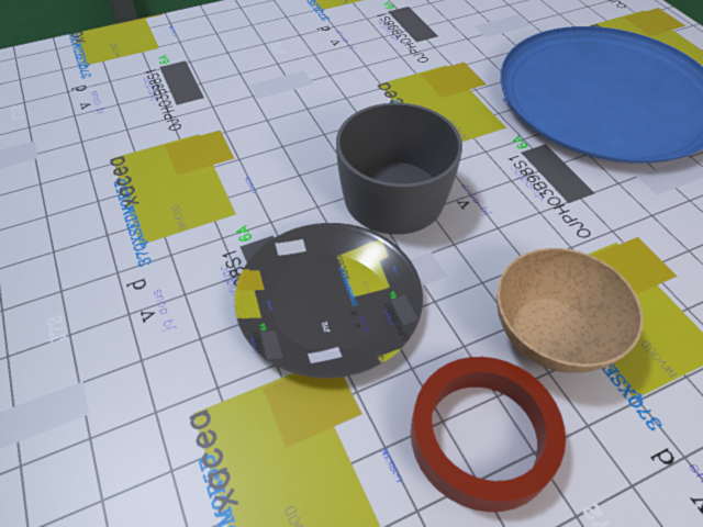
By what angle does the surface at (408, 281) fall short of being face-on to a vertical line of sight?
Around 24 degrees.
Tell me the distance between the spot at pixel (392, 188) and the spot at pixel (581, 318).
Around 7.2 inches.
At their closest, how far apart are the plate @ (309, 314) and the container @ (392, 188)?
Around 0.4 inches.
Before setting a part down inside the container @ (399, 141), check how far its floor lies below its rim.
Around 2.5 inches.
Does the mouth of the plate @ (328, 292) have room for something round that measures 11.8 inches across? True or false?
False.
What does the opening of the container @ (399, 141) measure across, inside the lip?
Around 4.0 inches.
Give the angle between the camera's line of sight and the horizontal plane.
Around 52 degrees.
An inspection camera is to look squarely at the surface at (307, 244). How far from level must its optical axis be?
Around 68 degrees.
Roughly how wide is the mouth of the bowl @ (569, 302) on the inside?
Around 3.9 inches.
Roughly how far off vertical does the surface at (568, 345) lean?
Around 90 degrees.
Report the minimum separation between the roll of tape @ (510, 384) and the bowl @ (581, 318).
Around 0.4 inches.
